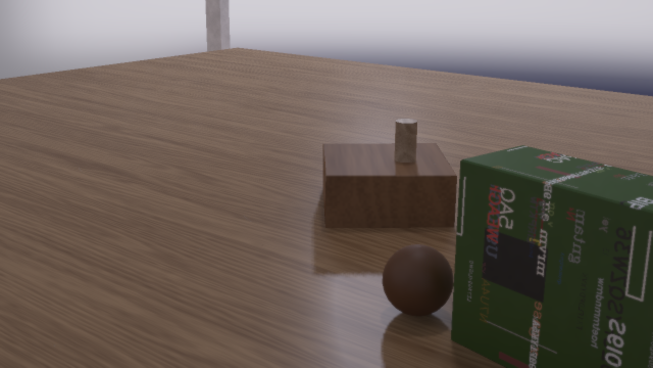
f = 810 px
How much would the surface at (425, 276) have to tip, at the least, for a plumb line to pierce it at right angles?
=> 61°.
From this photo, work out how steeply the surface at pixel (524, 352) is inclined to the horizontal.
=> 90°.
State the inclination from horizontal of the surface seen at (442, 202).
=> 90°.
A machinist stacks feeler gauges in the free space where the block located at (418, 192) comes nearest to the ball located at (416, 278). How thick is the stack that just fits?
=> 12.2 cm.
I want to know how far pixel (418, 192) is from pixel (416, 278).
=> 16.1 cm.
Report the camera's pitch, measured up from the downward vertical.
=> 73°.
